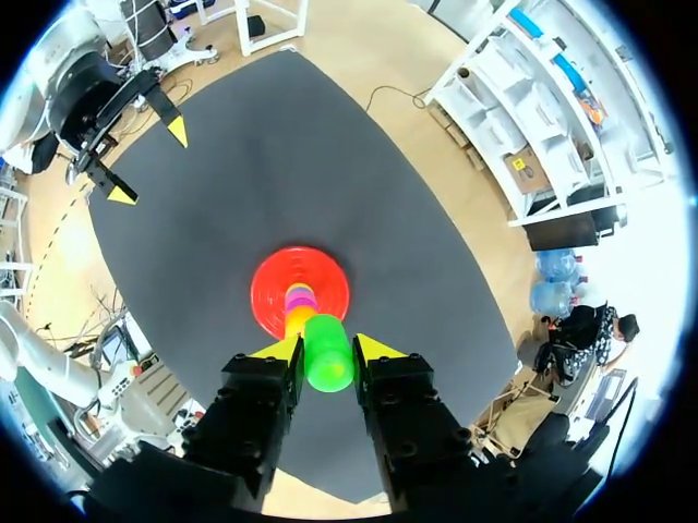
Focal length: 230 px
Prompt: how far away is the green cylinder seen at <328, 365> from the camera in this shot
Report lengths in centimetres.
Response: 9.8 centimetres from the camera.

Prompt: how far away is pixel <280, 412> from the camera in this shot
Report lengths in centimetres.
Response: 6.5 centimetres from the camera.

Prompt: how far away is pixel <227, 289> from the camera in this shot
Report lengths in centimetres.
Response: 37.7 centimetres from the camera.

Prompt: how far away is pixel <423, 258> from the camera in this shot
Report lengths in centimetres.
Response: 44.1 centimetres from the camera.

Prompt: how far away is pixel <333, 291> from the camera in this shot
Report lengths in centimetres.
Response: 38.7 centimetres from the camera.

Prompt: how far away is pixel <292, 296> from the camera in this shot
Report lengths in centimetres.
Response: 30.1 centimetres from the camera.

